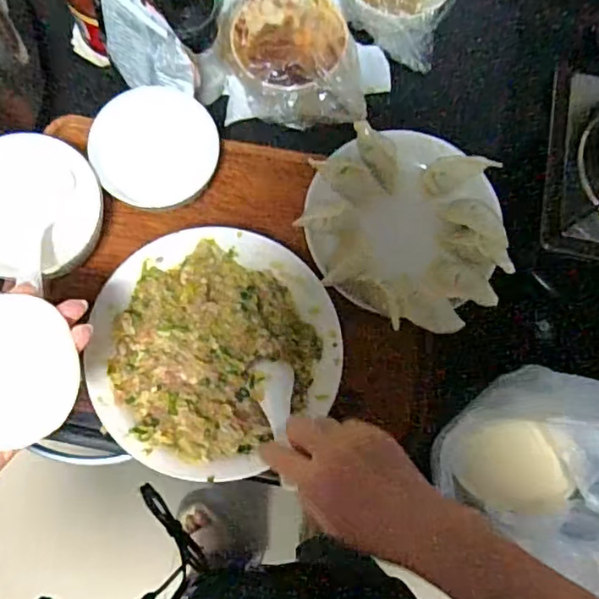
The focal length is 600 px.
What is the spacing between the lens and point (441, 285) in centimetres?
55.4

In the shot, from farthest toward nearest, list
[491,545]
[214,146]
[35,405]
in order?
[214,146] → [491,545] → [35,405]

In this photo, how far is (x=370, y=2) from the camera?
1.967ft

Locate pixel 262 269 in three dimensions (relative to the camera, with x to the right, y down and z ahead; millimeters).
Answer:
(-32, -26, 511)

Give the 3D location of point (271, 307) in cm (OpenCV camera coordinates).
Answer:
(-2.5, 0.7, 51.4)

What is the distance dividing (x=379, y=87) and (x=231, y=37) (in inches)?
6.58

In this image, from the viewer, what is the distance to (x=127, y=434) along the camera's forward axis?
1.492ft

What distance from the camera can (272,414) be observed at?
0.463 meters

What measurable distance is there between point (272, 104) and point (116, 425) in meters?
0.319

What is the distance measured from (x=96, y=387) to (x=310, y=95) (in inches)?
12.51

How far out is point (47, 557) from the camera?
52.37 inches

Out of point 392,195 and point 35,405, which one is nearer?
point 35,405

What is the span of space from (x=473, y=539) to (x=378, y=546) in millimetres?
60

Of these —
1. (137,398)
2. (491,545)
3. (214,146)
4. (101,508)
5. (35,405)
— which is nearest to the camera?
(35,405)

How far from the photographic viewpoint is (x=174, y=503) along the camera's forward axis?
1353 mm

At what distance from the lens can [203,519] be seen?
4.300 ft

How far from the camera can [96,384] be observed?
0.464 meters

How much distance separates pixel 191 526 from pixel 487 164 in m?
1.064

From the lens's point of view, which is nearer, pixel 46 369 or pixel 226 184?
pixel 46 369

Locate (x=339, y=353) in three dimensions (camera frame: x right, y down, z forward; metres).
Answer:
(0.032, 0.044, 0.483)

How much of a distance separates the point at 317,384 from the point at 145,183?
0.234 meters

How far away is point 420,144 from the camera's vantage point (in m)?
0.582

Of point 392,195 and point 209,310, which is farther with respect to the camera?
point 392,195
